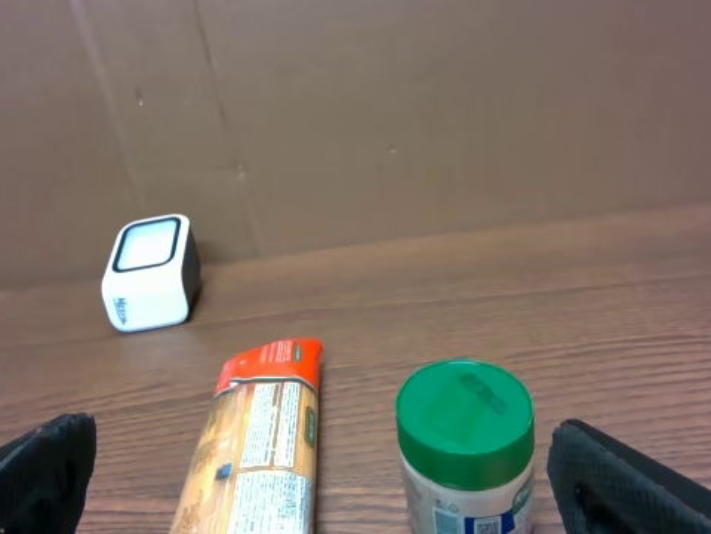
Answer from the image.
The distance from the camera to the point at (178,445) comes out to 35.4 cm.
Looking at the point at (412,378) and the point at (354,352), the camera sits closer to the point at (412,378).
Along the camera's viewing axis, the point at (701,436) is 30.7 cm out.
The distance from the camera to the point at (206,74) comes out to 54.9 cm.
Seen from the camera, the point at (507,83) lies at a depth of 54.7 cm.
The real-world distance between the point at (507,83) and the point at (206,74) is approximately 34.4 cm.
